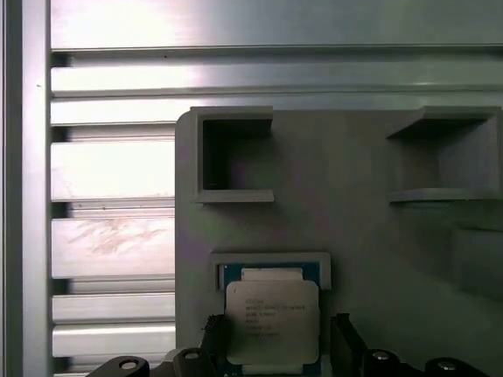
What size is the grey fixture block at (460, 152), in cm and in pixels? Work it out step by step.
True size ≈ 4.8 cm
Opposite edges: (393, 155), (502, 151)
Apparent size = √((502 - 393)² + (155 - 151)²) = 109 px
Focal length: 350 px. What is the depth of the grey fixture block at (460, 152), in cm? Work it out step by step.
Depth = focal length · true size / apparent size = 350 · 4.8 / 109 = 15.4 cm
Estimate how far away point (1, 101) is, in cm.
18.1
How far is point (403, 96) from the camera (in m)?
0.19
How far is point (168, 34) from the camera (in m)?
0.18
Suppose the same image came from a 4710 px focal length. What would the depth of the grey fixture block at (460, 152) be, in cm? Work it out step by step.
Depth = focal length · true size / apparent size = 4710 · 4.8 / 109 = 207.4 cm
